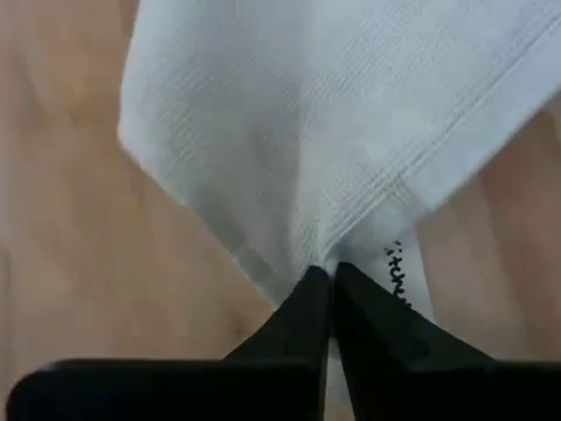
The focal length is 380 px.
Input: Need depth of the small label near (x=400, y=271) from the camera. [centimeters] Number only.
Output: 10.0
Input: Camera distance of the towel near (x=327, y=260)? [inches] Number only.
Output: 3.9
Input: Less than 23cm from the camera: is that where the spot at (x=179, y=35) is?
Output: yes
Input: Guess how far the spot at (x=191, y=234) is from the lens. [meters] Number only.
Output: 0.103
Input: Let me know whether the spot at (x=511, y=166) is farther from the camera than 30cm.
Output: no
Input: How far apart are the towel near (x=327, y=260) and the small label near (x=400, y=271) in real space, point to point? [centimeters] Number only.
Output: 2.0
